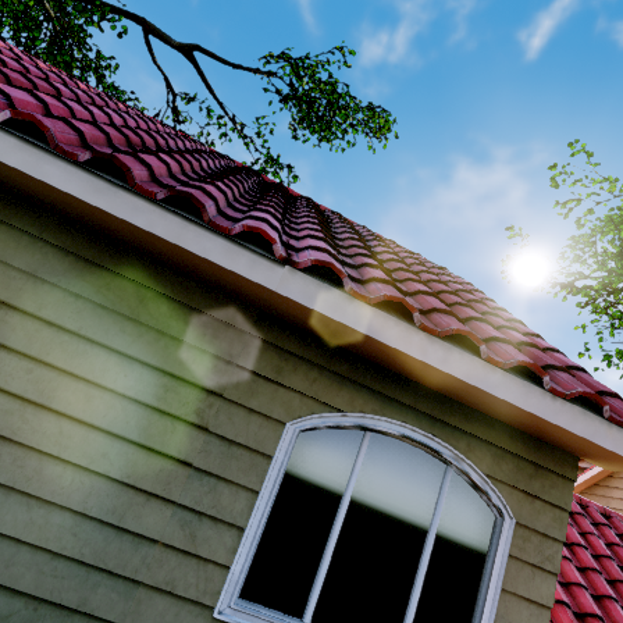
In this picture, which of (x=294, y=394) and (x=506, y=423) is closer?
(x=294, y=394)

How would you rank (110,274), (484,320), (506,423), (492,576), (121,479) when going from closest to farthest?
(121,479)
(110,274)
(492,576)
(506,423)
(484,320)

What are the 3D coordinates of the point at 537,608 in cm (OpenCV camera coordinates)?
(174, 229, 343)

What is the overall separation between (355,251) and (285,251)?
141 centimetres

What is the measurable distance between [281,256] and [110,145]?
1783mm

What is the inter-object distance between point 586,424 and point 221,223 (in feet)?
9.91

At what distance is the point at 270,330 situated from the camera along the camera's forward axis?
332cm

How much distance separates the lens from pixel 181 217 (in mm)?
2820

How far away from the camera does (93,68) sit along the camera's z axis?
1644 cm

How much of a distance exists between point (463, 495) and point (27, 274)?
360 centimetres

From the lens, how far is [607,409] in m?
3.41

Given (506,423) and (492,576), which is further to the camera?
(506,423)

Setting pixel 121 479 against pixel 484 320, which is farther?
pixel 484 320

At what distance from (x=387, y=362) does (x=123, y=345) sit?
1916 millimetres

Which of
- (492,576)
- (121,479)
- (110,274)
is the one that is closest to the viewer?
(121,479)

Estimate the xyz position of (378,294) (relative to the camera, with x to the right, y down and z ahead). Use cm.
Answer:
(46, -12, 309)

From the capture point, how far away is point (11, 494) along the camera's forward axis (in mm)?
2580

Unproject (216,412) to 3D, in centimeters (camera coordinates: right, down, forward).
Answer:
(-67, 71, 306)

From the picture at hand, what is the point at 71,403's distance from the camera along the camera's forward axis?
279cm

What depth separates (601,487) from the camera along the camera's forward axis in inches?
447

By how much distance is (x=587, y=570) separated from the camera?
22.0 ft

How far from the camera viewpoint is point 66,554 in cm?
258

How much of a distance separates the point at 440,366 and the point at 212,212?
1884 mm
